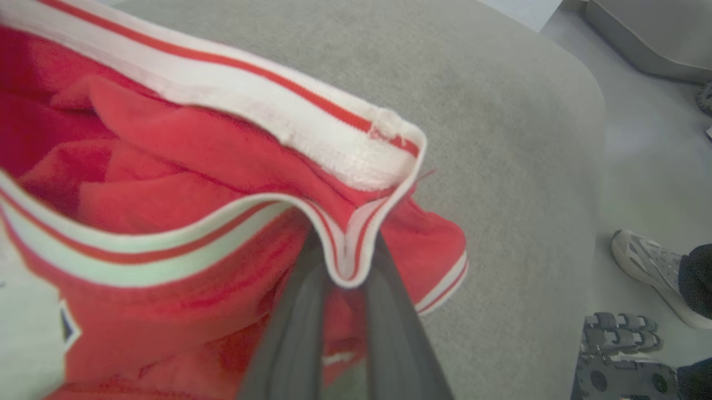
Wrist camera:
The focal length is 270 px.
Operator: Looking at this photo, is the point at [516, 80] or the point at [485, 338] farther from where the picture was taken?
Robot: the point at [516, 80]
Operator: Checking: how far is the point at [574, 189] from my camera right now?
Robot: around 0.204 m
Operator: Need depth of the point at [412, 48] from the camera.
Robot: around 0.235 m
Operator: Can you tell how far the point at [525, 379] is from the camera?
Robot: around 0.130 m
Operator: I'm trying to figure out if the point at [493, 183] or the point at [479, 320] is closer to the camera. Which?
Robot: the point at [479, 320]
